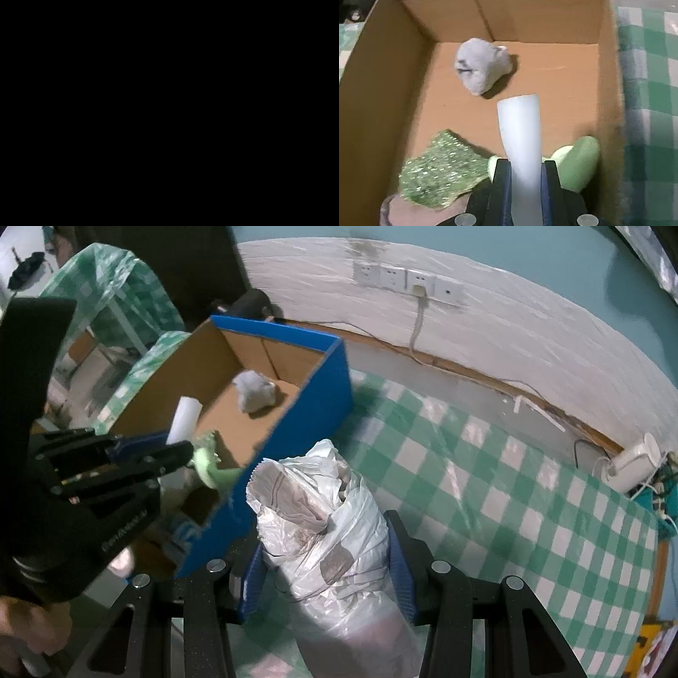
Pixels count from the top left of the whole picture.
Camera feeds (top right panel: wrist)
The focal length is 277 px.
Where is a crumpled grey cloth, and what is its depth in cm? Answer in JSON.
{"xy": [482, 65], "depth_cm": 26.1}
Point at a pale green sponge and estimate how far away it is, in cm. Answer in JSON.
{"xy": [579, 162], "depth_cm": 20.7}
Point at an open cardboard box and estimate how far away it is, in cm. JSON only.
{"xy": [345, 108], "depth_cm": 21.4}
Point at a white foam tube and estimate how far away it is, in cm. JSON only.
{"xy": [520, 148], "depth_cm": 12.2}
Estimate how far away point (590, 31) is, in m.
0.29
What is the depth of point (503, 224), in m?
0.08
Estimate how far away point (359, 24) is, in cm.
38.5
